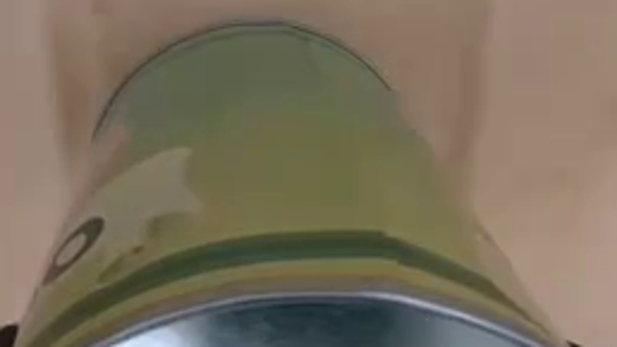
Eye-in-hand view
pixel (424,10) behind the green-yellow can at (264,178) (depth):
9.4 cm
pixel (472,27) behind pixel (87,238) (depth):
9.6 cm
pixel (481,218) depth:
19.0 cm
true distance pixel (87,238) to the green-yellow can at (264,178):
1.9 cm
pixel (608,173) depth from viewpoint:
18.9 cm
